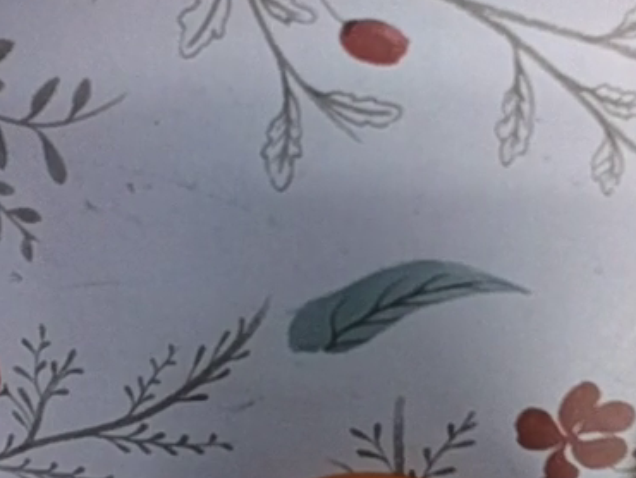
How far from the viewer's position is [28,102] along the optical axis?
0.240ft

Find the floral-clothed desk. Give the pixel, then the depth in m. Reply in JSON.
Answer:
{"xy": [143, 188], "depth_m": 0.075}

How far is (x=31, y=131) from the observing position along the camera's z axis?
7.4 centimetres

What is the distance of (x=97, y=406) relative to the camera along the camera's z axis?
0.085 meters

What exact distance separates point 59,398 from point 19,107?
0.045m

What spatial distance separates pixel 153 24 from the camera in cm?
6.9

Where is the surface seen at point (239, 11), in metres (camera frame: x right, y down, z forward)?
(-0.010, -0.028, 0.068)

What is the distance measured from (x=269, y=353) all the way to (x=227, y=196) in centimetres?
2.2

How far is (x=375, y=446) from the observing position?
83 mm

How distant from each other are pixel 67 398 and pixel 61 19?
0.057 meters

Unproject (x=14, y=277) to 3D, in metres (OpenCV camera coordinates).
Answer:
(-0.046, 0.005, 0.080)

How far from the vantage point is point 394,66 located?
69 millimetres

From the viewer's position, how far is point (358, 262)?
75mm

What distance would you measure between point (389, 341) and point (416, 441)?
0.056 feet

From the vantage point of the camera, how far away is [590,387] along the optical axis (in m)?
0.077
